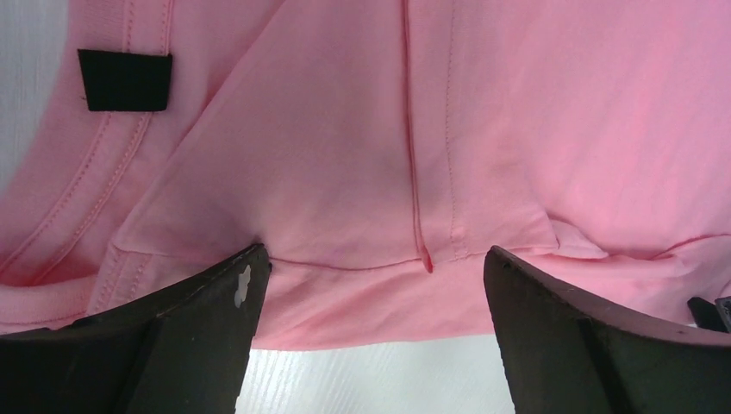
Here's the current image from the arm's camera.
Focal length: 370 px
How much farther than the black tag at <125, 79> is the spot at pixel <641, 116> from the camera? Tell me briefly.
=> 10.6 cm, approximately.
How much farther than the pink cloth at <345, 129> is the spot at pixel <416, 247> from the camera? Tell me briefly.
=> 4.0 cm, approximately.
Could you estimate how far the spot at pixel <268, 64> is from the camera? Tell me briefly.
=> Maybe 11.8 cm.
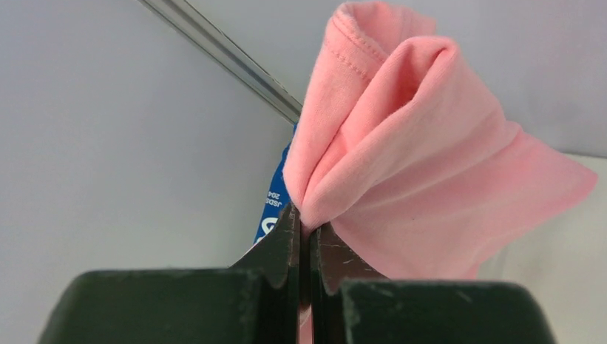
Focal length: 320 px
How much farther than the pink shirt at <415, 165> is the spot at pixel <260, 53> from the camera? Tell me briefly.
=> 31.1 cm, approximately.
How much farther than the spot at pixel <383, 140> is the spot at pixel <421, 235> from the camera? Tell me briefly.
=> 6.5 cm, approximately.
Could you estimate how far the spot at pixel <143, 24> is from the camera? Tell me briefly.
=> Maybe 39.9 cm.
